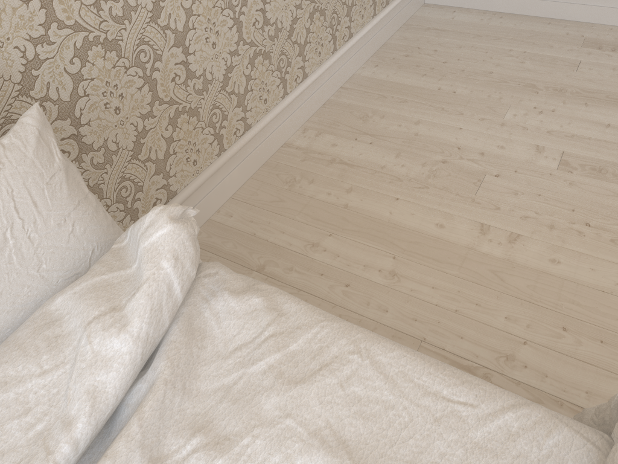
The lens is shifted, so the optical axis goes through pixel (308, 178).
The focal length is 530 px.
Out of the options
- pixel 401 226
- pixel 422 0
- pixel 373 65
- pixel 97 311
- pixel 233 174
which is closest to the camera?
pixel 97 311

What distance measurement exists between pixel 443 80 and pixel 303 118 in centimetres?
63

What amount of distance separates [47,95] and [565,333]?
127cm

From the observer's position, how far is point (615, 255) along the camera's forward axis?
4.65 ft

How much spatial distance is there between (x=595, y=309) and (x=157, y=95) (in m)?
1.21

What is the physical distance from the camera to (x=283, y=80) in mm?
1871

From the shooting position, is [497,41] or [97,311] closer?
[97,311]

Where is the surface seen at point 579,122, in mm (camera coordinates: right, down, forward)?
(961, -196, 1892)

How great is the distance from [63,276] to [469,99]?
168 cm

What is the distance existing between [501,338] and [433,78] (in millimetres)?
1252

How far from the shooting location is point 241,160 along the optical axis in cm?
176

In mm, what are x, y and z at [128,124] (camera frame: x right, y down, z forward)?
(-445, -134, 1314)

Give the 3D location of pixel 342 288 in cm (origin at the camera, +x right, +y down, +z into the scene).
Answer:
(9, 29, 142)

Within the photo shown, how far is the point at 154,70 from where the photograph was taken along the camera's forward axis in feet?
4.40

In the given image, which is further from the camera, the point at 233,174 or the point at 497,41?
the point at 497,41

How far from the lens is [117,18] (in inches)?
47.4

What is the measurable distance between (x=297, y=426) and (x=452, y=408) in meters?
0.19

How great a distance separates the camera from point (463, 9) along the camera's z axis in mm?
2741

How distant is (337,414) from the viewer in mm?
653

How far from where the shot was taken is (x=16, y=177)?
770 millimetres

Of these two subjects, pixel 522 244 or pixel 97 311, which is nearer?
pixel 97 311

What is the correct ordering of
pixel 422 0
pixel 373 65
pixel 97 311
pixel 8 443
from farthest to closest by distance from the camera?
pixel 422 0 > pixel 373 65 > pixel 97 311 > pixel 8 443

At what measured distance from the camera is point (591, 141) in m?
1.80
